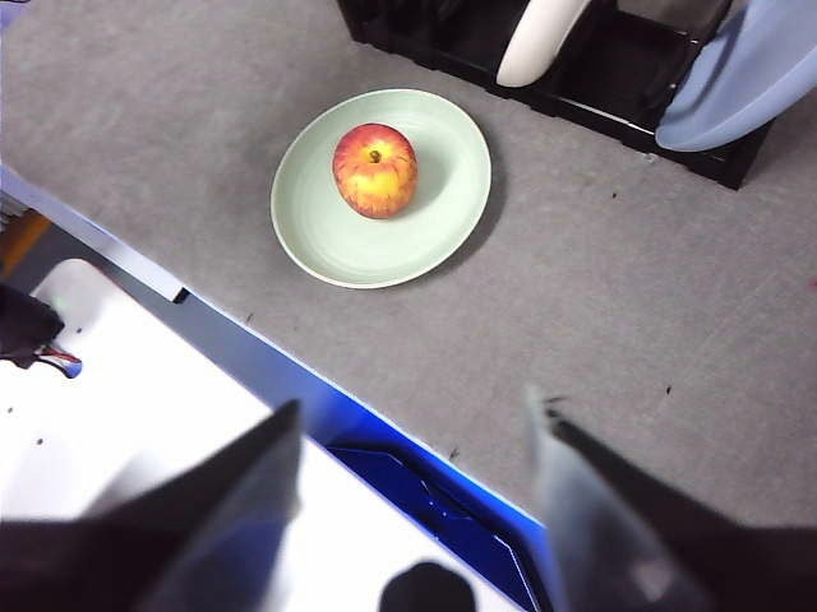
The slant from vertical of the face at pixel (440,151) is 73°.
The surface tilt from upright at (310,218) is 73°.
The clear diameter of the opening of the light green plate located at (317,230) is 182mm.
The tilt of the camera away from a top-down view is 24°.
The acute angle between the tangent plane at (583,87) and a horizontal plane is 3°.
